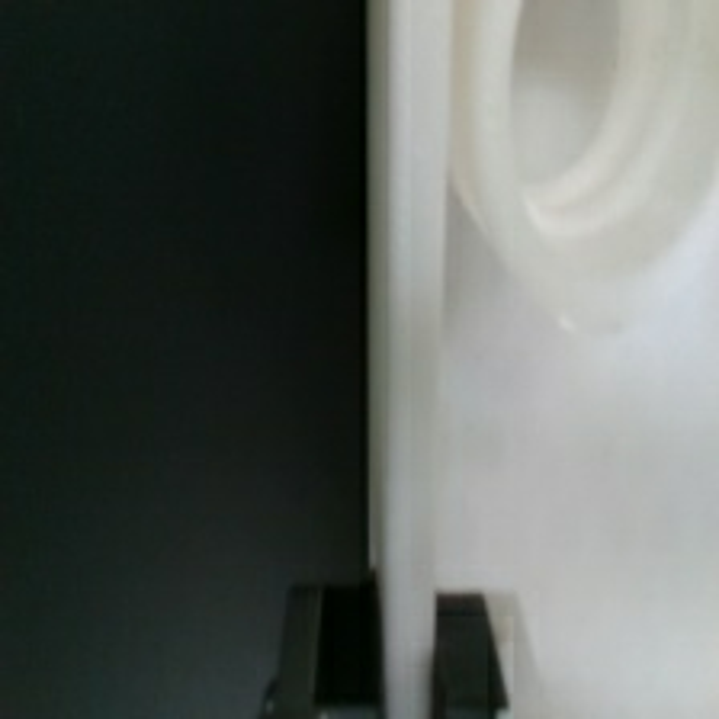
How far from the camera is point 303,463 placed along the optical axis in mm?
122

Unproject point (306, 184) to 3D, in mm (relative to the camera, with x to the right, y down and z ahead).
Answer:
(-12, -20, 108)

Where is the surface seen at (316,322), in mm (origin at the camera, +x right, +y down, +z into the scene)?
(-11, -4, 115)

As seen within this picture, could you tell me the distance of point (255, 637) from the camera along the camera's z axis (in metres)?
0.13

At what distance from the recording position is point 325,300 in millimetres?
114

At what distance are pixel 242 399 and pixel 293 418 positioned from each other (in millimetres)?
12

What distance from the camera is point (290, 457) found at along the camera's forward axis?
12.1 centimetres

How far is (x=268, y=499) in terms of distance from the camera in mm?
123

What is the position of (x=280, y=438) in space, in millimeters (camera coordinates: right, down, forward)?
(-20, 11, 120)

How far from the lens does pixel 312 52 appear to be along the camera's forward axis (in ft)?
0.34

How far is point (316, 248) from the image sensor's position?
0.11 meters

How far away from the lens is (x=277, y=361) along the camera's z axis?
0.12m

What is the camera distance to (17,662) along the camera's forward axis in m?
0.13
